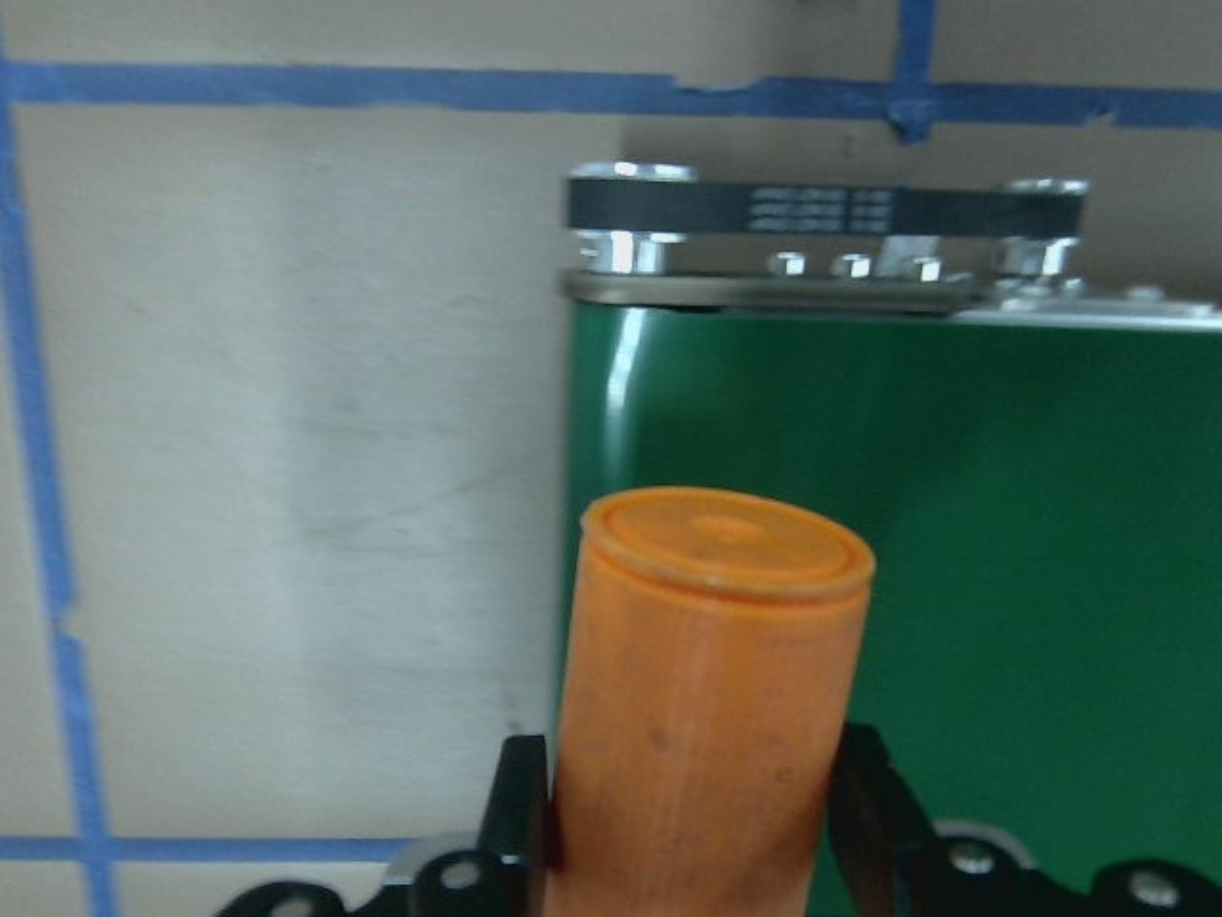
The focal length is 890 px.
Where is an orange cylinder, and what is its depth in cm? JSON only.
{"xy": [718, 600], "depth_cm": 12.3}
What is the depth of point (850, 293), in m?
0.178
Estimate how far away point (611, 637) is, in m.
0.130
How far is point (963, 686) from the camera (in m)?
0.201
